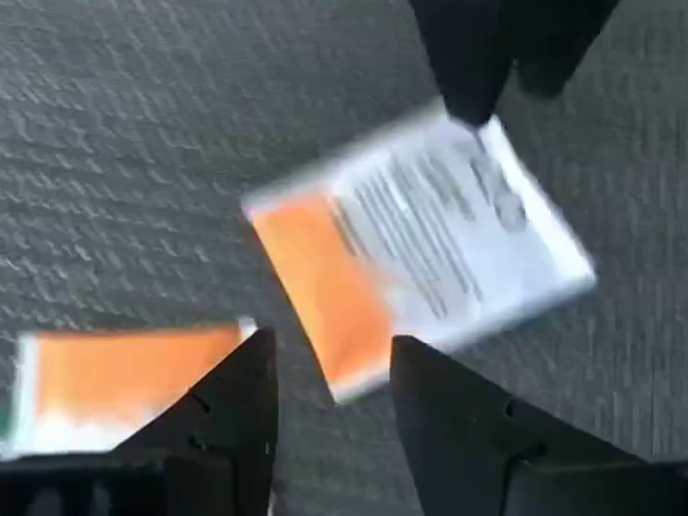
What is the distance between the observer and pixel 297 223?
0.499ft

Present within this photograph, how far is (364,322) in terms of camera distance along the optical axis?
0.15 metres

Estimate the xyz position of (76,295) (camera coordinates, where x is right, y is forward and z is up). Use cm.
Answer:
(-8.1, 14.4, -1.1)

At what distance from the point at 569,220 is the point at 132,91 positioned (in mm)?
146

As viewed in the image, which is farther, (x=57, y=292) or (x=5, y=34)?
(x=5, y=34)

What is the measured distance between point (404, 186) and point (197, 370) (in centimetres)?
8.2

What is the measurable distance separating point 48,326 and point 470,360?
124mm

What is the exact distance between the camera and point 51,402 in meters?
0.13

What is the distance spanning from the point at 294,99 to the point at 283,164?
2.3cm

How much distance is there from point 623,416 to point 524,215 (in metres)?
0.06

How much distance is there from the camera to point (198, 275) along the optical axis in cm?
14.7

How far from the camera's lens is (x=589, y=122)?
0.548 ft

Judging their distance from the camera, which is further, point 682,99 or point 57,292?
point 682,99

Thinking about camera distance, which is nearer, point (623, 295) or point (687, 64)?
point (623, 295)

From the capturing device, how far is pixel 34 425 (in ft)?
0.42

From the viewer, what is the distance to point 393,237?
0.499 ft

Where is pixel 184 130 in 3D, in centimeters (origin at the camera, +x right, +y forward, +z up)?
(-5.2, 16.0, 4.2)

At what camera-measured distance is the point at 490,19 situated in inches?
4.39

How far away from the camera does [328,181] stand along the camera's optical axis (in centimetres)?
15.6

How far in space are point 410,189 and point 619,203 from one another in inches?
2.50

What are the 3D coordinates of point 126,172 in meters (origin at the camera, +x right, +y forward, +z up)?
(-0.070, 0.155, 0.028)
